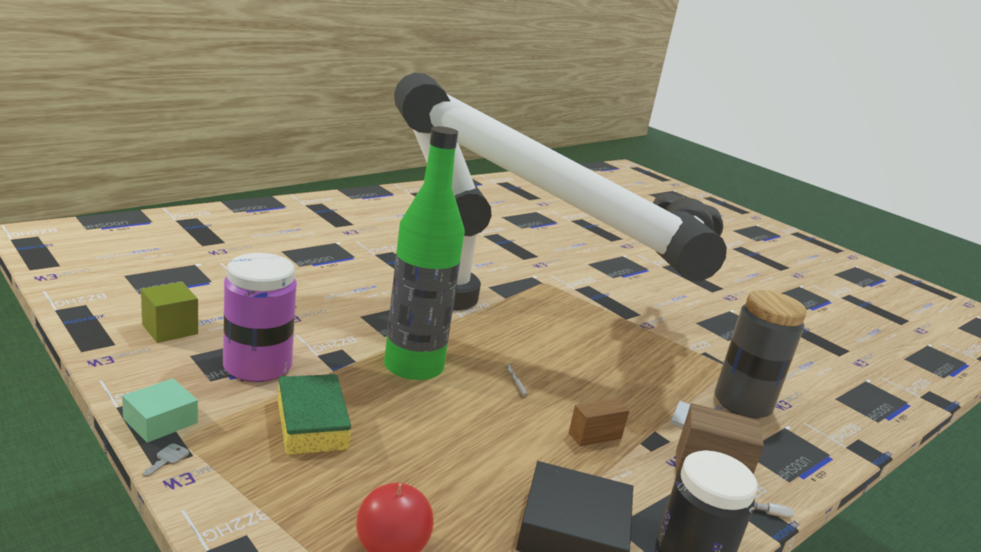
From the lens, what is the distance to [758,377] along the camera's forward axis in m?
0.941

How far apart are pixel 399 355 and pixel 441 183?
21.8cm

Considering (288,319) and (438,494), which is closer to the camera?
(438,494)

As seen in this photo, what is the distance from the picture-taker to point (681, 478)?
0.706 m

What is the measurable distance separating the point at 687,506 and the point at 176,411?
0.503 m

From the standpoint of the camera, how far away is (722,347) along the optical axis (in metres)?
1.139

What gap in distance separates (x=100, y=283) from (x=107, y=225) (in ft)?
0.660

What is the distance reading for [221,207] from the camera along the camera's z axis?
1333 millimetres

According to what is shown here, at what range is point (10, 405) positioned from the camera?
1.845 m

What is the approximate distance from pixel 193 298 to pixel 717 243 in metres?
0.630

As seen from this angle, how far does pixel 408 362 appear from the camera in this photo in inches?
36.25

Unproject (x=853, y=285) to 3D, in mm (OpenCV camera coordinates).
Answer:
(695, 18, 1464)

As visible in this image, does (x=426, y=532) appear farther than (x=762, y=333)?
No

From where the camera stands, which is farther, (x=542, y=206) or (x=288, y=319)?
(x=542, y=206)

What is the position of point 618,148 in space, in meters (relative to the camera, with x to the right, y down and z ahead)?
(0.863, -0.858, 5.168)

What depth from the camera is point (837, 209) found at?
15.161 feet

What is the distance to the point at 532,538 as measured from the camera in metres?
0.690
